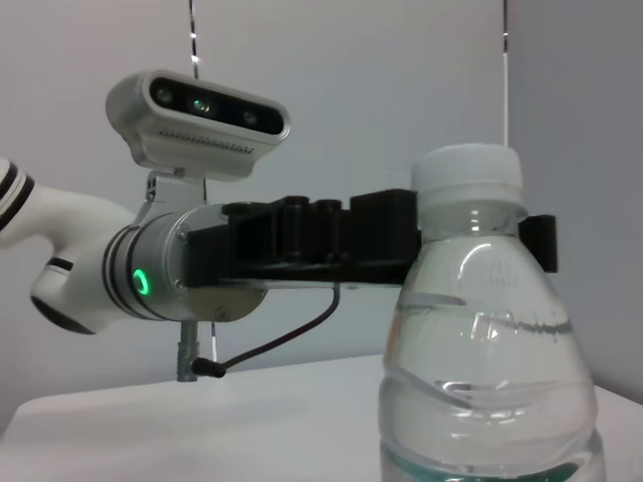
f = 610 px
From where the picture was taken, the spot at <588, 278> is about 687 mm away.
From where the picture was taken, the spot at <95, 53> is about 684 mm away.
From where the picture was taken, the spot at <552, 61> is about 717 mm away.
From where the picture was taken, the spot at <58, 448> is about 555 mm away.
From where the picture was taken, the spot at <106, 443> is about 561 mm away.
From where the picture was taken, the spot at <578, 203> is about 694 mm away.
